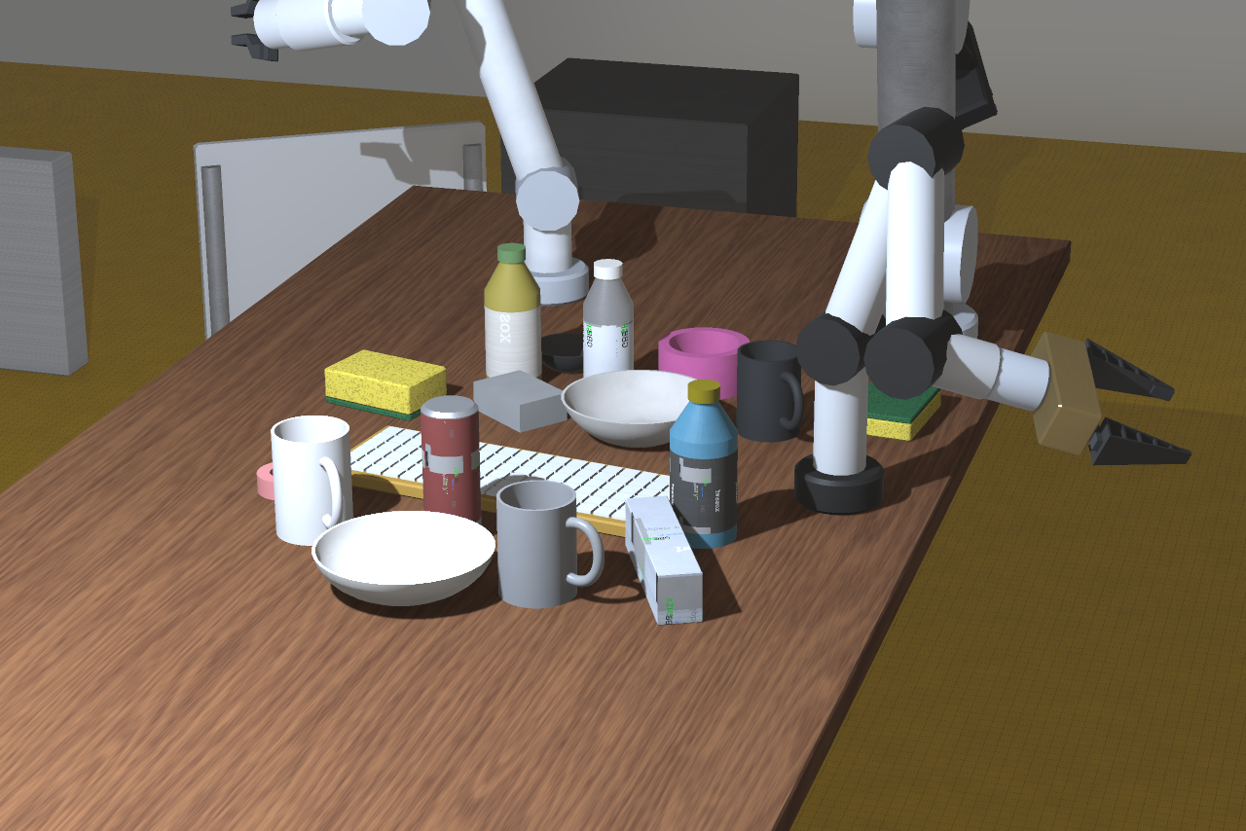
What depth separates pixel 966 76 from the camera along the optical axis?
325.7cm

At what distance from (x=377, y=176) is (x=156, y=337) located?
1827 mm

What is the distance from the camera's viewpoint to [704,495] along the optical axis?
8.172ft

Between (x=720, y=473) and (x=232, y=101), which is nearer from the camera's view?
(x=720, y=473)

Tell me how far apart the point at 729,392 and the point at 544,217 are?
383mm

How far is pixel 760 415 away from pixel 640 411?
0.462ft

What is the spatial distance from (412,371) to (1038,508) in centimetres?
215.2

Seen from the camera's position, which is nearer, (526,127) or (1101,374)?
(1101,374)

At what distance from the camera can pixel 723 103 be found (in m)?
5.614

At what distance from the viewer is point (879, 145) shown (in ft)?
7.998

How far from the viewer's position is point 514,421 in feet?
9.156

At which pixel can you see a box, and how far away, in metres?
(663,560), 2.367 metres

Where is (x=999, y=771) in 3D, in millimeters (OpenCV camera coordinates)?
(537, 508, 3875)

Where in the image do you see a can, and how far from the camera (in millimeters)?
(451,456), 2477 millimeters

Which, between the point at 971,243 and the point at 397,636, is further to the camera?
the point at 971,243

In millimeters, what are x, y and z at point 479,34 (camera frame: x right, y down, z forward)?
(-162, -430, 3062)

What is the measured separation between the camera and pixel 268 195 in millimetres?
3881

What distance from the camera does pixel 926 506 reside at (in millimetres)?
2602

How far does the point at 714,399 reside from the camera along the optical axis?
97.54 inches
